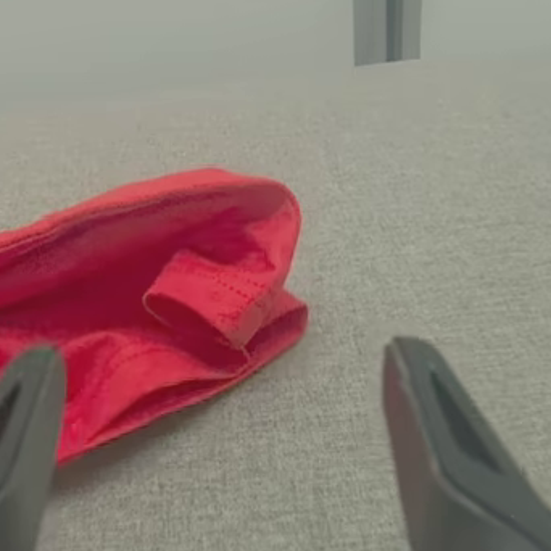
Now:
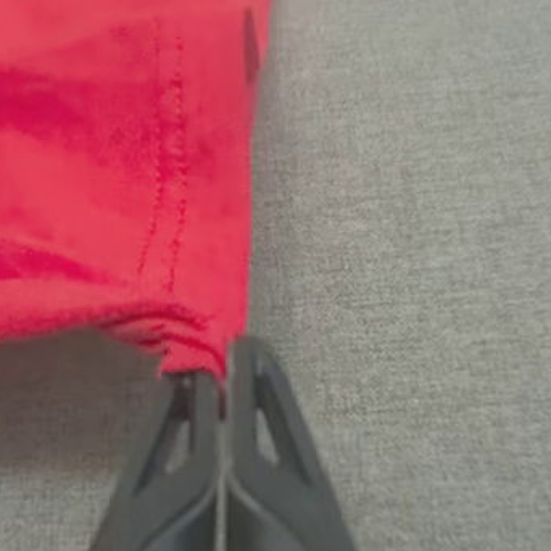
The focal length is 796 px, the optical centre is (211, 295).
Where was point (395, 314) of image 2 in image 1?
out of view
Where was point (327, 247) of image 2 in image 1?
out of view
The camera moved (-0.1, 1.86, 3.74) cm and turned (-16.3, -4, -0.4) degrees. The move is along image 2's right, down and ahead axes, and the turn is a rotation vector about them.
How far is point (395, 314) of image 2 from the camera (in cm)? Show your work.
Match in image 1: out of view, so can't triangulate
Estimated depth ≈ 16.1 cm
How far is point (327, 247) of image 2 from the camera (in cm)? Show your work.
Match in image 1: out of view, so can't triangulate
Estimated depth ≈ 17.2 cm
